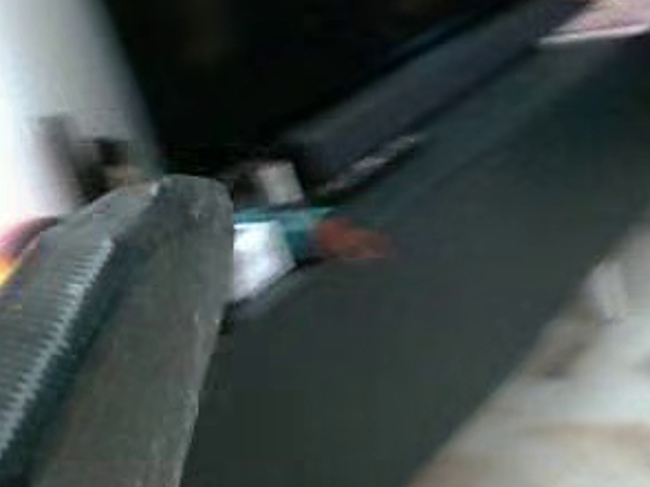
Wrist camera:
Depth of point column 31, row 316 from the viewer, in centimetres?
7.0
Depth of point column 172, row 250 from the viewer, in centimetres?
8.4
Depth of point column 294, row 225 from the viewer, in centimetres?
99.1
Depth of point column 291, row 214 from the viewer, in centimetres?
100.2
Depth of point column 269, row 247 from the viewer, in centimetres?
97.4
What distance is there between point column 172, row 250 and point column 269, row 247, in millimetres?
892
